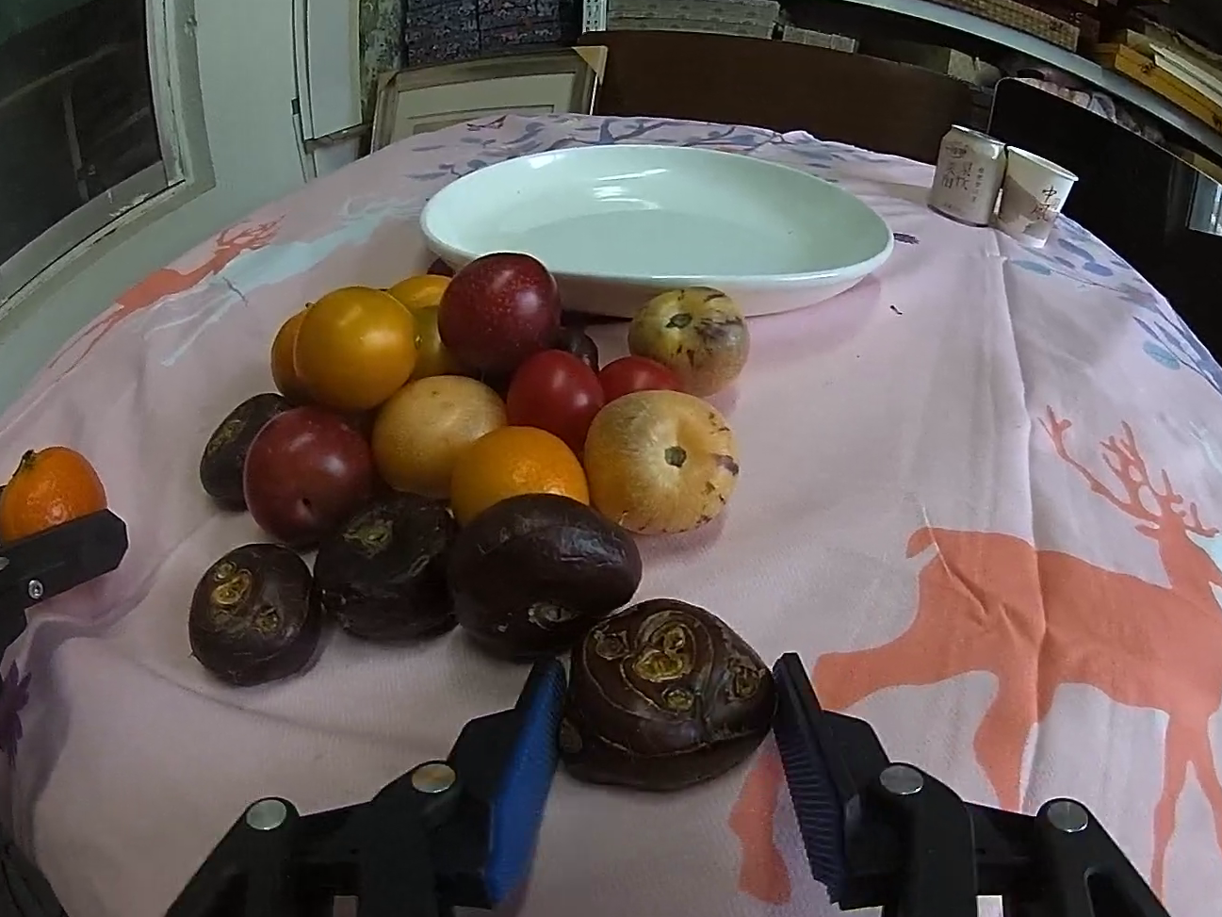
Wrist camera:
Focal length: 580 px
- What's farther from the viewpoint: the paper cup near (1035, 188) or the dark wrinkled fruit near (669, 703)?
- the paper cup
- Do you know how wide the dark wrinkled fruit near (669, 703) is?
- about 4.0 centimeters
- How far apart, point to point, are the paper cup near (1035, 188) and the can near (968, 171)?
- about 6.5 centimeters
